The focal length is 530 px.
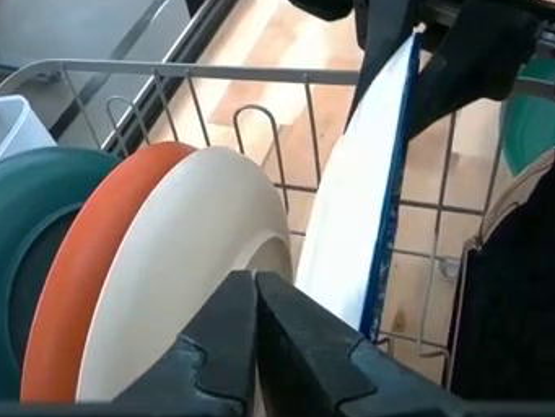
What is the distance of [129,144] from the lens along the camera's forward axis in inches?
19.35

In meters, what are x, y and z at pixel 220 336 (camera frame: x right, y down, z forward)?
(-0.008, 0.018, 0.074)

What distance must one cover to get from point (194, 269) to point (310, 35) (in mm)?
401

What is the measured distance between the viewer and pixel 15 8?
7.799 ft

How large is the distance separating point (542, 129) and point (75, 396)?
0.379m

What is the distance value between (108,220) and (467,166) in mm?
311

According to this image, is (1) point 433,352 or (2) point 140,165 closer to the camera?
(2) point 140,165

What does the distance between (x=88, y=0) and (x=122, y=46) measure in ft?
1.471

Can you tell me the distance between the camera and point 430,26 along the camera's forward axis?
26.6cm

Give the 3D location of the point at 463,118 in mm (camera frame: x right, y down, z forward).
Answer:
(150, -74, 455)

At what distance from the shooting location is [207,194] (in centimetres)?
22.7

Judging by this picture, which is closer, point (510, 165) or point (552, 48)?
point (552, 48)

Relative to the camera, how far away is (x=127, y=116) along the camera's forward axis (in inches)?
19.93

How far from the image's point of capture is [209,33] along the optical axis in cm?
57.6

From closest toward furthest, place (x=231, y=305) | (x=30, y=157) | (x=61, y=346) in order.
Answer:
1. (x=231, y=305)
2. (x=61, y=346)
3. (x=30, y=157)

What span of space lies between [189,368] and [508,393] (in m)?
0.151

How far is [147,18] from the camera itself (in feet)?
6.985

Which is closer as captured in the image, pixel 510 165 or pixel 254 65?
pixel 510 165

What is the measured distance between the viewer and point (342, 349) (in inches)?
2.87

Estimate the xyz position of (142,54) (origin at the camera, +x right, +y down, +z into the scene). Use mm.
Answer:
(-530, -602, 2003)

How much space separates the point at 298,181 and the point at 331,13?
0.166 metres

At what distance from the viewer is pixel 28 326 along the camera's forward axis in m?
0.243

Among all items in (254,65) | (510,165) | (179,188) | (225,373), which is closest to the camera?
(225,373)
